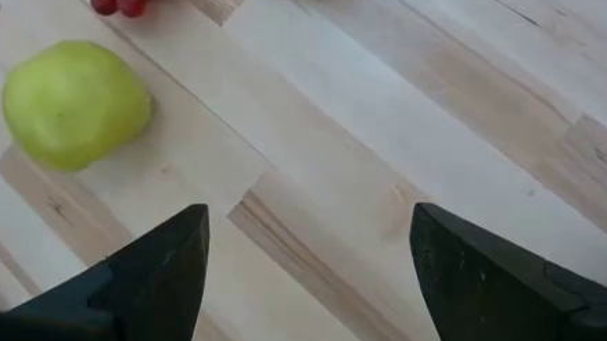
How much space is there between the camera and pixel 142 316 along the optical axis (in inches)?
2.61

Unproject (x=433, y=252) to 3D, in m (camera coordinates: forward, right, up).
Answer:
(0.096, 0.027, -0.017)

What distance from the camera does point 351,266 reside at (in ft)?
0.882

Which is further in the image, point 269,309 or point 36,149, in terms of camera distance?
point 269,309

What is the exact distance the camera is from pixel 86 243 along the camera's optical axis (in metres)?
0.296

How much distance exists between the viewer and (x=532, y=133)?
0.833ft

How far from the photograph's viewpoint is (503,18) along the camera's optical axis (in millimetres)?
256

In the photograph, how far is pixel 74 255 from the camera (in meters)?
0.297

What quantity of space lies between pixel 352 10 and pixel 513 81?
99 millimetres

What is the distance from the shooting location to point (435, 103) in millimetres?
262

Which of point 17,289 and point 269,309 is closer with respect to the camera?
point 269,309

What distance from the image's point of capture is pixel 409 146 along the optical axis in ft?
0.866

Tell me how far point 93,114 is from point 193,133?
6.7 cm

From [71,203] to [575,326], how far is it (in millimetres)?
306

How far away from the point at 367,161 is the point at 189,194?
113mm

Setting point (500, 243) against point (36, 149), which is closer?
point (500, 243)

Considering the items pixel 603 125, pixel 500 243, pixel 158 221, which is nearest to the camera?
pixel 500 243

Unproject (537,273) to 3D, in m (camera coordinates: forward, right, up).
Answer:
(0.074, 0.036, -0.016)

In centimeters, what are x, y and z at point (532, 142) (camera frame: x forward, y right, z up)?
(25.4, 12.4, 1.6)

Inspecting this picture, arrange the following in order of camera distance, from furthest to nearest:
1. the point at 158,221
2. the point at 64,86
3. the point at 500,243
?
the point at 158,221
the point at 64,86
the point at 500,243

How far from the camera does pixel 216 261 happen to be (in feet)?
0.923

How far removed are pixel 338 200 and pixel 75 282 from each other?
21.1 centimetres

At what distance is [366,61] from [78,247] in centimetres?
22.4
